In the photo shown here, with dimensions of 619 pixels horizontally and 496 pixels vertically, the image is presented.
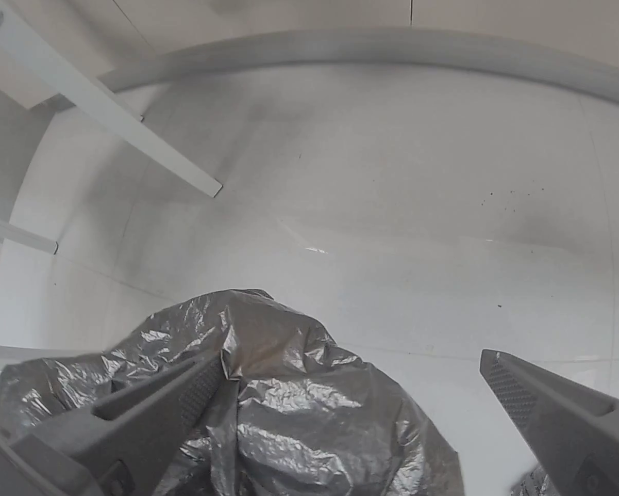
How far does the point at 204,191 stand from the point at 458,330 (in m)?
0.396

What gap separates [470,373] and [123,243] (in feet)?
1.911

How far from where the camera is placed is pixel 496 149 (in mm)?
305

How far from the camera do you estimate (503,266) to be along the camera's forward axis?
277 millimetres

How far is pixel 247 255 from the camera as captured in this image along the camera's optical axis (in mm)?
372

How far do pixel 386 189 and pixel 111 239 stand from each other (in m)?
0.511

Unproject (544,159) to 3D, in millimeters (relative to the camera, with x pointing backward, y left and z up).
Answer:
(-281, -336, 122)

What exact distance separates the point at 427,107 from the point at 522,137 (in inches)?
6.08

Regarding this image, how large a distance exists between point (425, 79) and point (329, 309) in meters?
0.386

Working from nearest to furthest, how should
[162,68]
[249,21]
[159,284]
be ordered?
[249,21] < [159,284] < [162,68]

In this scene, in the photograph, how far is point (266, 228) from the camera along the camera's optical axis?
0.372m

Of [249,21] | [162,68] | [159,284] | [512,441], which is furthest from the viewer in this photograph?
[162,68]

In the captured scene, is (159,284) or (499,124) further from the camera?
(159,284)

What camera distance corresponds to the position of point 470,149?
0.316 m

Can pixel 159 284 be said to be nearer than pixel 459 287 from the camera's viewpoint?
No

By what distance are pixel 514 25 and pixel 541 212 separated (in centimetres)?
24.9

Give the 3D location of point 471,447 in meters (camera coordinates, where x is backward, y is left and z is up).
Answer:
(-0.245, -0.184, -0.246)

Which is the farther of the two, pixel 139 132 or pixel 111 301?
pixel 111 301

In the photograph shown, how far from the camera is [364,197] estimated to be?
0.344 metres

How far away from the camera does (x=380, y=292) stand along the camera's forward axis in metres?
0.315

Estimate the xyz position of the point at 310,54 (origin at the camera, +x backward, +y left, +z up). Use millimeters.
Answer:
(-411, 8, 346)

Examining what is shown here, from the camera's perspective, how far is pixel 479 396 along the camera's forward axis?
0.842 feet

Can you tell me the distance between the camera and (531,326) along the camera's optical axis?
9.96 inches
